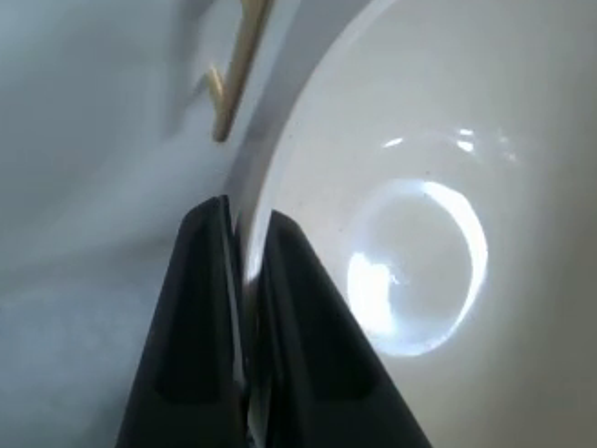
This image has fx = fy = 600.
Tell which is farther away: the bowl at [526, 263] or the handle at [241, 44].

The handle.

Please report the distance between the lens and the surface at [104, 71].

About 11.7 inches.

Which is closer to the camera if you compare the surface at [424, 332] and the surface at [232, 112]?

The surface at [424, 332].

